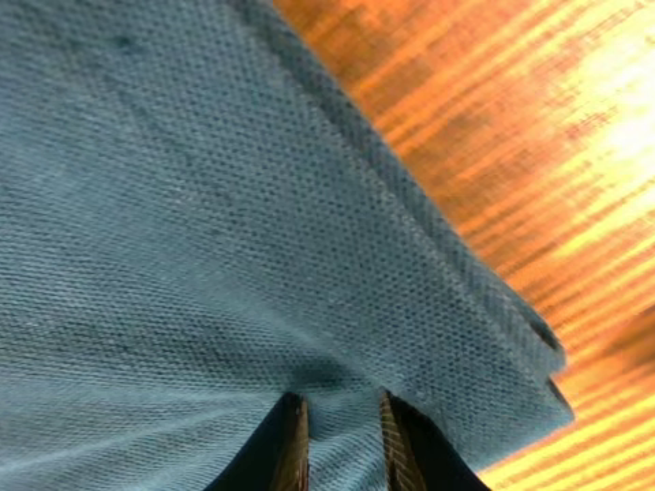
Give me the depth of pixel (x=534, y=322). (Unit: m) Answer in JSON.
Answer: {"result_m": 0.084}
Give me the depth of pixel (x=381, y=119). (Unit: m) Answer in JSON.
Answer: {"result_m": 0.068}
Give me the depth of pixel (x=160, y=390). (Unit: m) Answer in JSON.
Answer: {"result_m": 0.090}
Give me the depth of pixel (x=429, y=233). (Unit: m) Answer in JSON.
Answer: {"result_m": 0.073}
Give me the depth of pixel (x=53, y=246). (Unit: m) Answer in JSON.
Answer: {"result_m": 0.078}
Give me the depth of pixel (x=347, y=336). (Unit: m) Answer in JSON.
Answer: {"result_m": 0.081}
